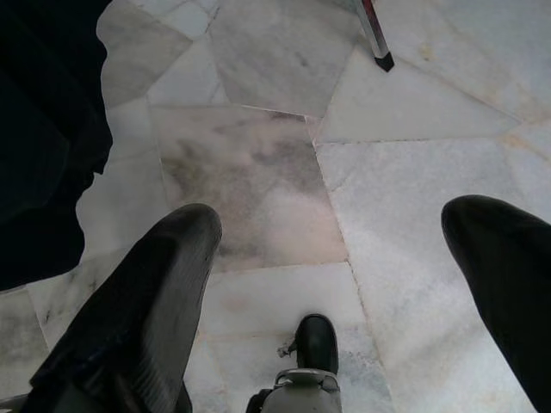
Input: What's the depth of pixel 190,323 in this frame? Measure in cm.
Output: 7.9 cm
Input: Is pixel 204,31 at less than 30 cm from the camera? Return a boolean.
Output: false
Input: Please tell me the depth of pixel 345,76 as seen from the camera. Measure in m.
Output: 0.685 m
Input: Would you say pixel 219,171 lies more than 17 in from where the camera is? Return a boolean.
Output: true
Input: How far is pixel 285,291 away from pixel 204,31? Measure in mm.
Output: 569 mm
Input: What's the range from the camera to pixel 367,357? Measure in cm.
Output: 61.4 cm
